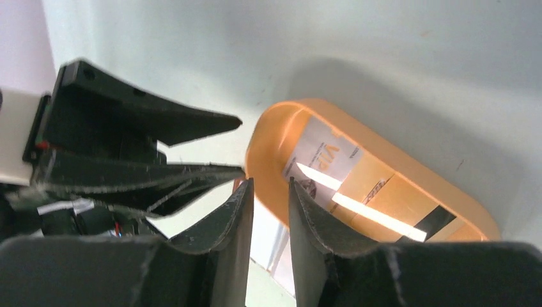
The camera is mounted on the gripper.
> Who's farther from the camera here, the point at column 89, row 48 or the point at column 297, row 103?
the point at column 89, row 48
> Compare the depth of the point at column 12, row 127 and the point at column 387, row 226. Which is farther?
the point at column 387, row 226
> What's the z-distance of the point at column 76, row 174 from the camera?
6 in
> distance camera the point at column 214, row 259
2 in
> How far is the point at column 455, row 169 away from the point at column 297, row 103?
5 in
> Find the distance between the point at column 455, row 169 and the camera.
7 in
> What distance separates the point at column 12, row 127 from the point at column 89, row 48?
16 in
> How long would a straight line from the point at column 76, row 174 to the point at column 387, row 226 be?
9 in
